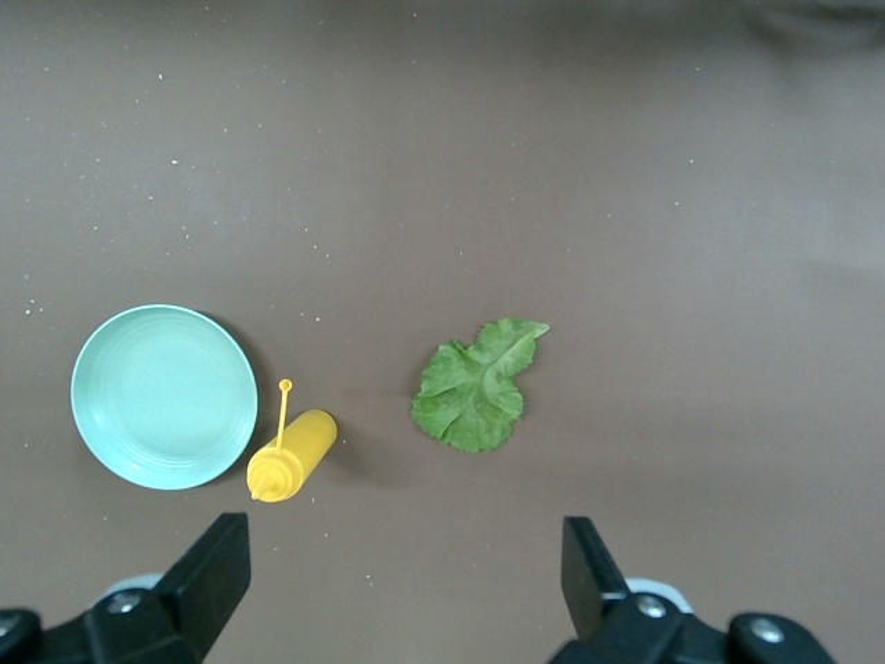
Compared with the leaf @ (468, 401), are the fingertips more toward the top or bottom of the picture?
The fingertips are closer to the bottom edge than the leaf @ (468, 401).

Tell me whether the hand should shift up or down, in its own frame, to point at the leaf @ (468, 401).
Move down.

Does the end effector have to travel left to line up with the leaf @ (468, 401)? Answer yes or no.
no

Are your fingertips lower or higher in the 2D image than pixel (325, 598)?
The fingertips are higher in the 2D image.

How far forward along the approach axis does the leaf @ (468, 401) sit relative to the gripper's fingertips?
Still 40.7 cm.

